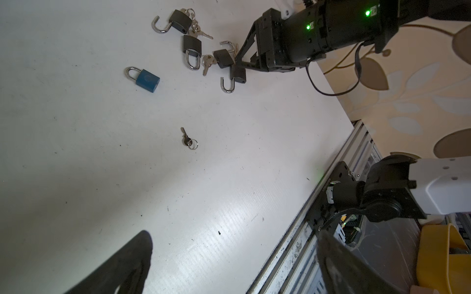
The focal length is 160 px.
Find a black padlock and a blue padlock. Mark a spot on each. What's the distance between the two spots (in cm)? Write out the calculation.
Black padlock: at (192, 44), depth: about 28.6 cm
Blue padlock: at (148, 81), depth: about 23.7 cm
Offset in the image plane: about 9.3 cm
Depth offset = 28.6 - 23.7 = 4.9 cm
Total distance = sqrt(offset in the image plane^2 + depth offset^2) = sqrt(9.3^2 + 4.9^2) = 10.5 cm
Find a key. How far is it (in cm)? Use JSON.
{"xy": [208, 58], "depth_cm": 30.2}
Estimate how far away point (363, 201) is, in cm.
27.9
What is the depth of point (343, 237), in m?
0.36
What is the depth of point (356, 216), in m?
0.40
